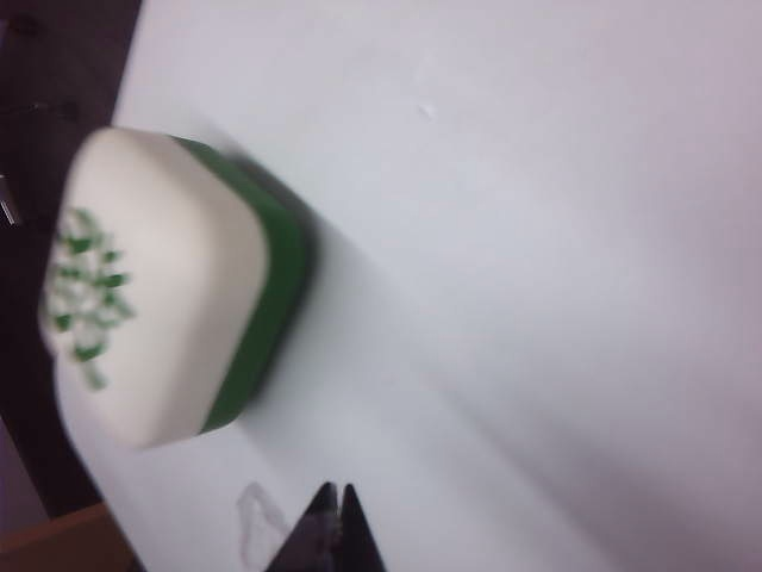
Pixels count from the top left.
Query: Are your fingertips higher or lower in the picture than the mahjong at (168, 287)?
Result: Lower
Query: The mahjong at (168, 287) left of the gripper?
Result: Yep
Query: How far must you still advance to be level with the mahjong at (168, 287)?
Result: About 7.7 centimeters
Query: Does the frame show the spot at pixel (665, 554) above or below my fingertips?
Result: Below
